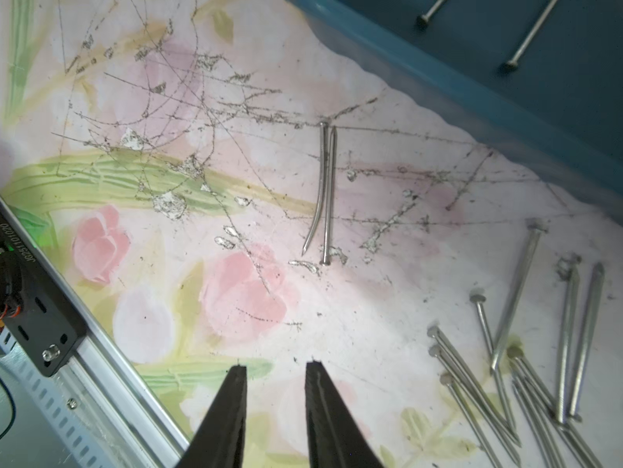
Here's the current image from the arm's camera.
> if the hand moves 3.4 inches straight ahead, does it still fall short of the nail seen at x=446, y=379
nope
> up or down in the picture so the gripper points at the nail seen at x=446, y=379
Use a full sentence.
To aim directly at the nail seen at x=446, y=379, the end effector must shift, in its own camera frame, down.
> For the nail seen at x=446, y=379, what's the left/right correction for the gripper? Use a full sentence.
The lateral shift required before the jaws line up with the nail seen at x=446, y=379 is 3.8 inches right.
